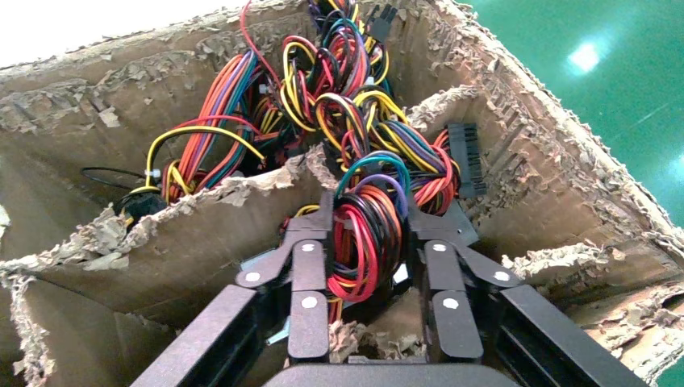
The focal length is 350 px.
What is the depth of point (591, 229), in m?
0.196
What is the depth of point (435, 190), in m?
0.169
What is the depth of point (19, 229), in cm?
17.8
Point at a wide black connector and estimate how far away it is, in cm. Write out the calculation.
Position in the image: (464, 147)
Endpoints: (460, 123), (472, 197)
Span in the image = sqrt((472 - 460)^2 + (197 - 123)^2) = 75 px
True span ≈ 5.3 cm
Depth = focal length * true span / span in the image = 350 * 5.3 / 75 = 24.7 cm
